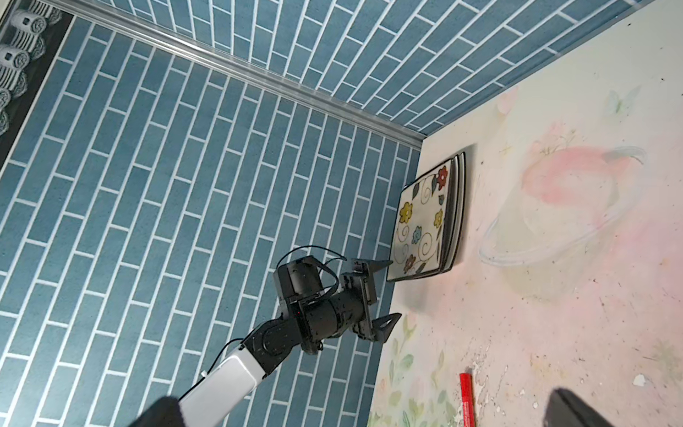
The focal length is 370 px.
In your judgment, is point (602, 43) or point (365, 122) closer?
point (602, 43)

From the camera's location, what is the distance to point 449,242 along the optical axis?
65.3 cm

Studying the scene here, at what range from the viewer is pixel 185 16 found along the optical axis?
0.770 meters

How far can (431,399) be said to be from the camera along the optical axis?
2.093 feet

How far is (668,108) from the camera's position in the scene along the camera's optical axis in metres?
0.373

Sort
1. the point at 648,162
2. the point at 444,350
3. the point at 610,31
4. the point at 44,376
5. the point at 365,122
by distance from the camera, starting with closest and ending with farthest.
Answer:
the point at 648,162 → the point at 610,31 → the point at 444,350 → the point at 44,376 → the point at 365,122

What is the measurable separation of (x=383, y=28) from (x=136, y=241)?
62.9 cm

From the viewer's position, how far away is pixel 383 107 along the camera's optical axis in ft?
2.965

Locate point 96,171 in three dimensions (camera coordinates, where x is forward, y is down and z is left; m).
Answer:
(0.784, -0.081, 0.501)

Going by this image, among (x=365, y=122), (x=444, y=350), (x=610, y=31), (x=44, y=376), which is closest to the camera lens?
(x=610, y=31)

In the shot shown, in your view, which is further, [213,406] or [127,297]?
[127,297]

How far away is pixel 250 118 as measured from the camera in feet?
2.903

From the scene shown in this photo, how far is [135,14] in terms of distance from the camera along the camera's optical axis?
80.8cm

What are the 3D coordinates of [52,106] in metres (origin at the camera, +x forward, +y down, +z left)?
(0.775, -0.204, 0.584)

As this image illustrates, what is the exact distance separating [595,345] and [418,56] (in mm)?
515

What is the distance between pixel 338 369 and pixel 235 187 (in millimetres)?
462

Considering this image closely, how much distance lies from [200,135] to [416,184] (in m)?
0.498

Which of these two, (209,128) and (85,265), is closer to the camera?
(85,265)

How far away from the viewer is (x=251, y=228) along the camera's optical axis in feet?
2.816

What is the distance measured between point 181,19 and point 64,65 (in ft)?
0.845

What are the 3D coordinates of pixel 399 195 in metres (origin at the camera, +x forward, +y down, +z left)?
(0.971, -0.043, -0.155)

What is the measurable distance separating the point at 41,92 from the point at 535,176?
939 mm

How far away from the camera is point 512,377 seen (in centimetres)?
48.3
